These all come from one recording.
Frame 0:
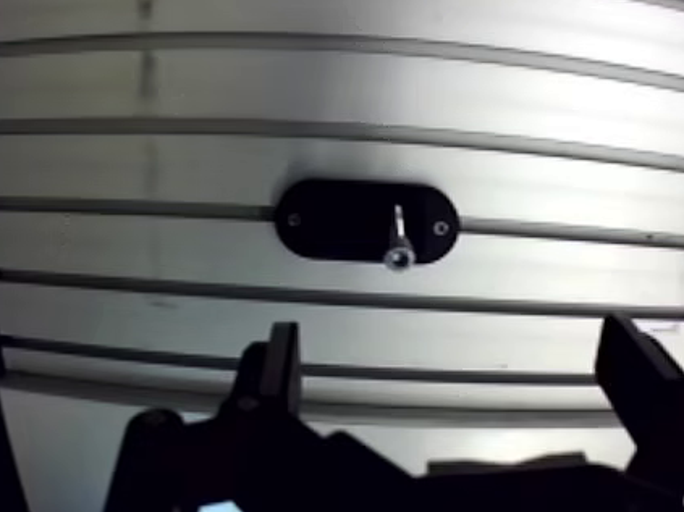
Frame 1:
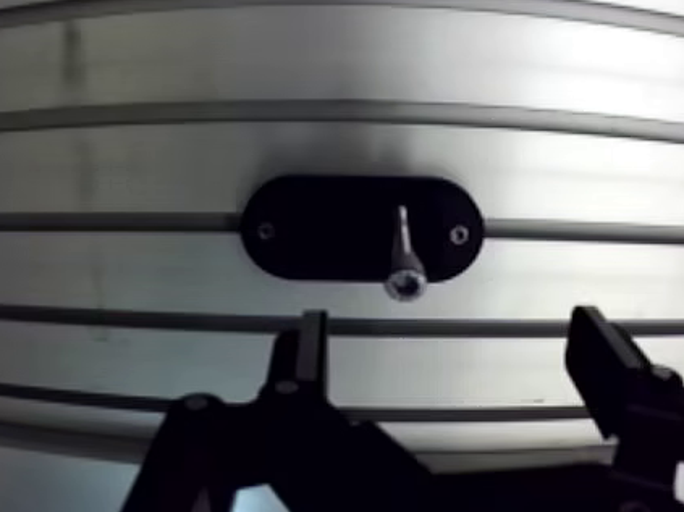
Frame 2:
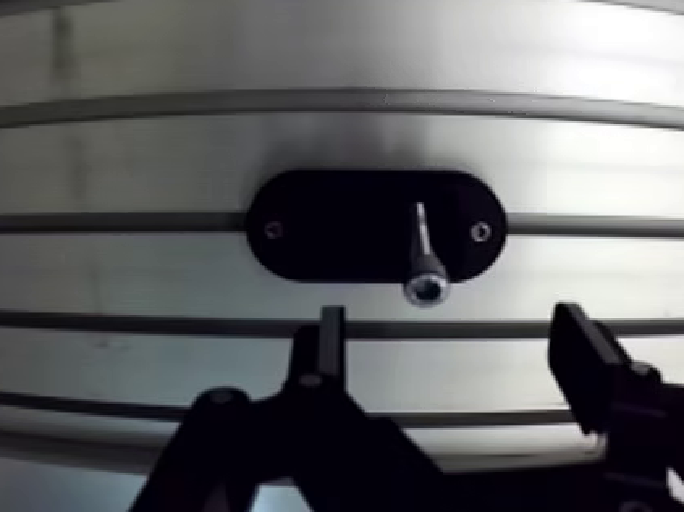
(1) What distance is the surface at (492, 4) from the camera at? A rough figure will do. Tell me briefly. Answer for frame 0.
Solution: Looks like 0.32 m.
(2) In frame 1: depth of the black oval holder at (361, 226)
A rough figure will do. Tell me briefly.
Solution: 0.26 m from the camera.
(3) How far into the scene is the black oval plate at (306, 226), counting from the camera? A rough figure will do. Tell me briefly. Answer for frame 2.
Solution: About 0.24 m.
